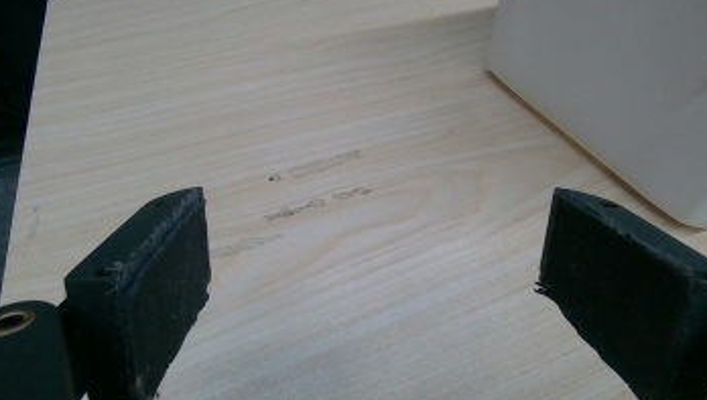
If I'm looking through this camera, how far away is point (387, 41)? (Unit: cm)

32.4 cm

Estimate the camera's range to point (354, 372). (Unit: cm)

16.6 cm

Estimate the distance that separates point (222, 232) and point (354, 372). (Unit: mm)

89 mm

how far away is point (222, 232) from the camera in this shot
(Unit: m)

0.207 m

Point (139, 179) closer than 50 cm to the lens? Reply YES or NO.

YES

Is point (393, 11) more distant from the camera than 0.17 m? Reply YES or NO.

YES

